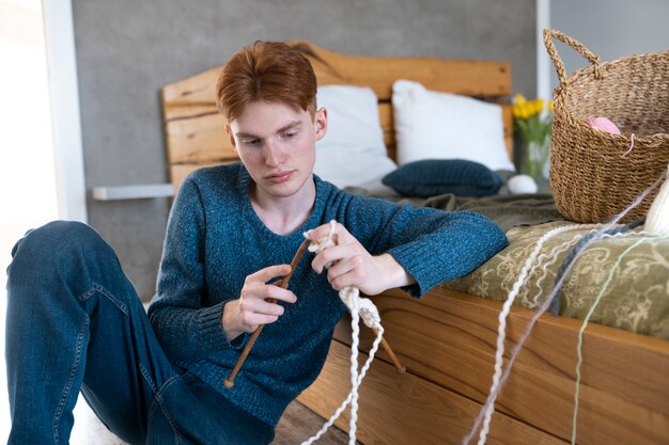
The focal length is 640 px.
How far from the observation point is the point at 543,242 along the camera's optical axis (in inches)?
39.8

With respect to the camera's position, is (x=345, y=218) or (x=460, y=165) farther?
(x=460, y=165)

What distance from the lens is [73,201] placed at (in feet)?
7.48

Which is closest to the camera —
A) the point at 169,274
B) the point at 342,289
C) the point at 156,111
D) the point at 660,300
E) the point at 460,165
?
the point at 660,300

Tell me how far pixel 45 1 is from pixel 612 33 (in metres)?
2.81

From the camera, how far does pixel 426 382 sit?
1.14m

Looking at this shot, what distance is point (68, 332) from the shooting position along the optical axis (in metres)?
0.97

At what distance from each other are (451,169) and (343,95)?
735 mm

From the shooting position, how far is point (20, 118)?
7.23 ft

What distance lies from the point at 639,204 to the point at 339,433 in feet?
2.54

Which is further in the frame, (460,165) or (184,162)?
(184,162)

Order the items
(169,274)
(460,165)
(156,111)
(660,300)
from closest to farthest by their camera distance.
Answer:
(660,300)
(169,274)
(460,165)
(156,111)

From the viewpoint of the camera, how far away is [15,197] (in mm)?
2225

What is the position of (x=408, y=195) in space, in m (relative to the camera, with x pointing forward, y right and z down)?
(2.03, 0.23, -0.08)

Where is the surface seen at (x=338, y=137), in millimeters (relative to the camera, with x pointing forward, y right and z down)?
(2408, 14, -320)

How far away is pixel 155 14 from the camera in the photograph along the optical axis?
2373 millimetres

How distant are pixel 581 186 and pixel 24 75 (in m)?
1.87

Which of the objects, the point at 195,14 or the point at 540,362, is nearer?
the point at 540,362

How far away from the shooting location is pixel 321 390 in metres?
1.52

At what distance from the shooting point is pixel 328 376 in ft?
4.85

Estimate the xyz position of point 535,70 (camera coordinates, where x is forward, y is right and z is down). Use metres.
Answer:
(3.41, 1.07, -0.80)

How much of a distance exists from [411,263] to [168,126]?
5.41ft

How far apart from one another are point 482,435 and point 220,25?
2.02 meters
